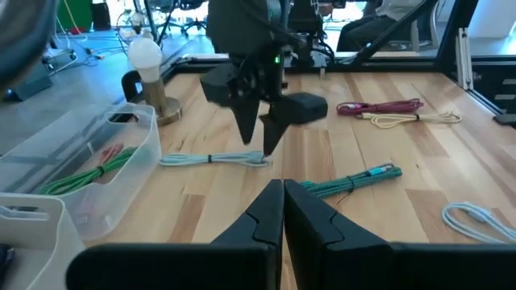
What's the white bulb @ (x=143, y=51)'s width? No need to be exact. Tell me briefly.
Answer: Just about 5 cm.
Find the depth of the white bulb @ (x=143, y=51). No need to be exact. Tell me briefly.
Answer: Approximately 46 cm.
